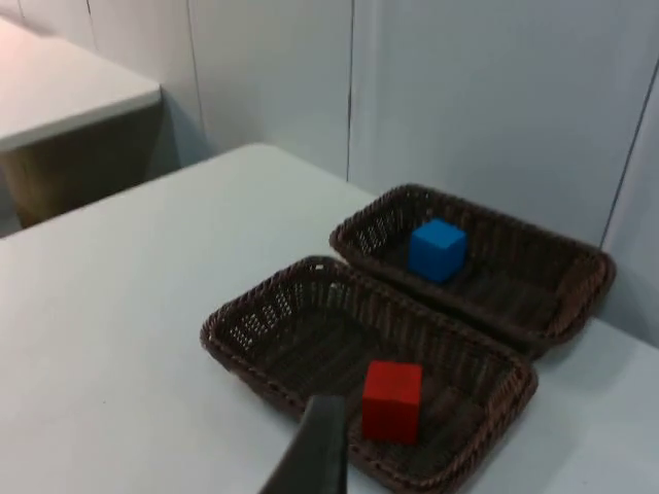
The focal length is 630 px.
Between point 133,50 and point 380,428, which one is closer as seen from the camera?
point 380,428

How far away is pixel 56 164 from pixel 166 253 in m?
0.72

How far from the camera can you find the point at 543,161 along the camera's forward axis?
73.2 cm

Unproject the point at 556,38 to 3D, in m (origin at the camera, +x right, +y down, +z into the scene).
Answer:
(0.238, -0.237, 0.661)

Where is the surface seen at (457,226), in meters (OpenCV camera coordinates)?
(0.166, -0.049, 0.807)

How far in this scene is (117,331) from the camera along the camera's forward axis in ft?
2.32

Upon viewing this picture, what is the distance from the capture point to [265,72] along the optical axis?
1.03 metres

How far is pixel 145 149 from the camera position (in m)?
1.45

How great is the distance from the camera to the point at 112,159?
4.914 feet

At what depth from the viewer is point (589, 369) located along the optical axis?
0.67 metres

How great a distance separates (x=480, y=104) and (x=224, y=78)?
529mm

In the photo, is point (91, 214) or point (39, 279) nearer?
point (39, 279)

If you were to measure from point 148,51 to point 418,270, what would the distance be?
81.3cm

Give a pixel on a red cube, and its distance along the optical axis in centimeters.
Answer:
[391, 400], 54.3 centimeters

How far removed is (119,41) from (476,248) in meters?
0.94

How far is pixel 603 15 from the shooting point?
618 millimetres

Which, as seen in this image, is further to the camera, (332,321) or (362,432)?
(332,321)

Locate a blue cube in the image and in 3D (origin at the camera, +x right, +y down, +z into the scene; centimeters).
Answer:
(436,250), at (12.5, -1.7, 72.7)

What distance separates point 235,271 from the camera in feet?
2.63
